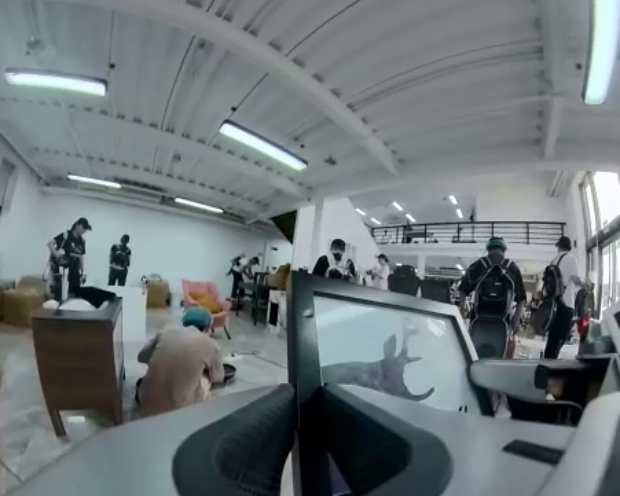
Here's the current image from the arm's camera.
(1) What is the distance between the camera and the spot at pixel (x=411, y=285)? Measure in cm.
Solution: Somewhere near 250.5 centimeters.
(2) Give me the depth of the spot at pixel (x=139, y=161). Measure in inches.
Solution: I'd estimate 118.3 inches.
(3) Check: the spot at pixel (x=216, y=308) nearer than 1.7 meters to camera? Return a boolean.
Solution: False
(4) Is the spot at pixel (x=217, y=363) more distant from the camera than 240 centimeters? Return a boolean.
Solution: False
